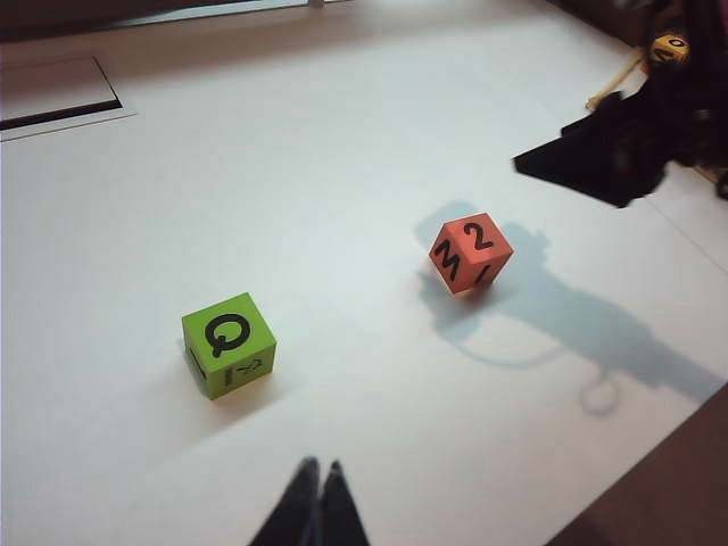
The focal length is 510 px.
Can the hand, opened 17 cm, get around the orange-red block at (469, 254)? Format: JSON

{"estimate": true}

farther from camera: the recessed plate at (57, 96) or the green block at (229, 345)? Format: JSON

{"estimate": "recessed plate"}

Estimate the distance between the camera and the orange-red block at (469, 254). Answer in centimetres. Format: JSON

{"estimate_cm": 47.3}

